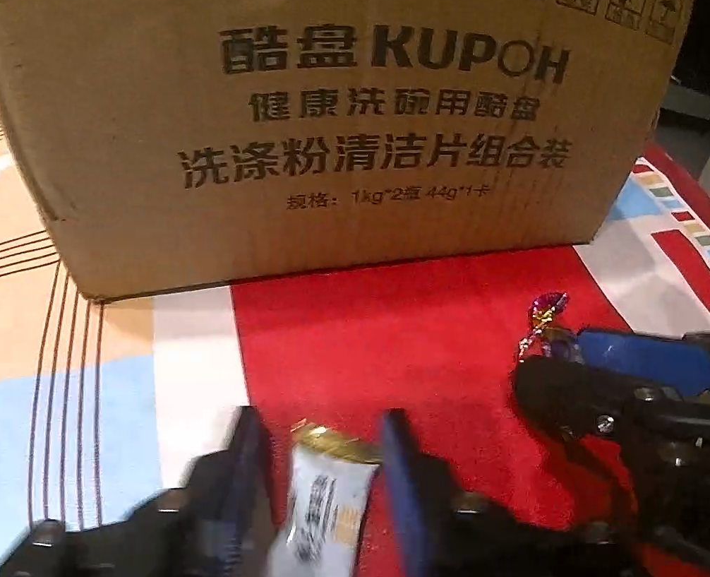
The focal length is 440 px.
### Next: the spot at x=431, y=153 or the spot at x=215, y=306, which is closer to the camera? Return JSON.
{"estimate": "spot at x=431, y=153"}

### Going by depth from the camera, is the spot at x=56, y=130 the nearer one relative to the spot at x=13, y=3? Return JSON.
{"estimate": false}

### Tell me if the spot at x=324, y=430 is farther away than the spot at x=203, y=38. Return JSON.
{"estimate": true}

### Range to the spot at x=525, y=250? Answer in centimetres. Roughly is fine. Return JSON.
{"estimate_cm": 19}

